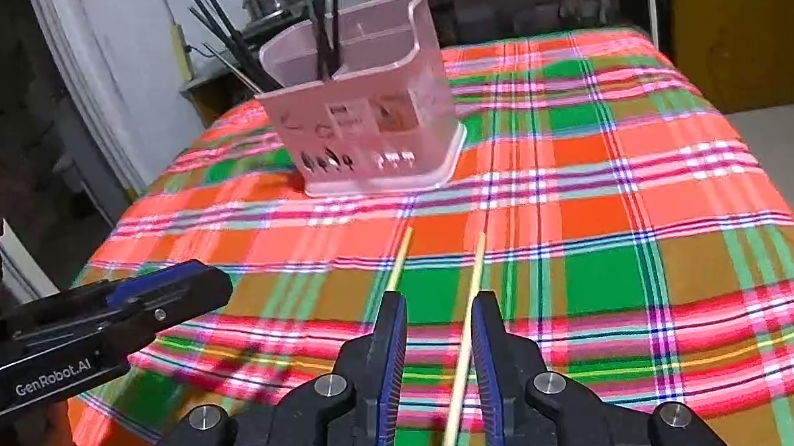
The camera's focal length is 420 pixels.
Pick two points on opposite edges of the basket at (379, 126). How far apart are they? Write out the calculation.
Actual span ≈ 13.4 cm
Edges: (340, 39), (384, 192)
Span in the image = √((384 - 340)² + (192 - 39)²) = 159 px
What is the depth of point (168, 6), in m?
1.247
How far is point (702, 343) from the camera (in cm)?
16.6
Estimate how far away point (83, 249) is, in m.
1.935
